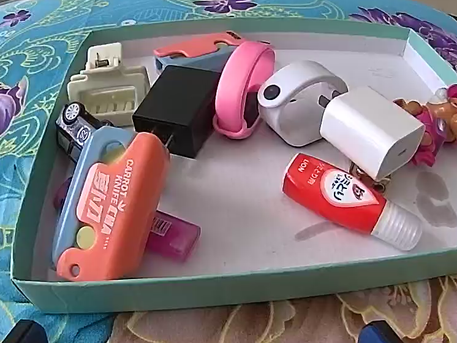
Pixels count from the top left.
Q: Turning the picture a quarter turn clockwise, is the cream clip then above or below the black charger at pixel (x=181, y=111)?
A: Above.
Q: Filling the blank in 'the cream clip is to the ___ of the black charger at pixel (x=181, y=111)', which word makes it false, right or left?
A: Right.
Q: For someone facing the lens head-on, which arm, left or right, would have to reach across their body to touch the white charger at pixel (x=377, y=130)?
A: Right.
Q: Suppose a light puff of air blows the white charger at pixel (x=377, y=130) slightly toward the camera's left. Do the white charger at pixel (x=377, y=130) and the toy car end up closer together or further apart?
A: Closer together.
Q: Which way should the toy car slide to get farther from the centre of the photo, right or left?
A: Left.
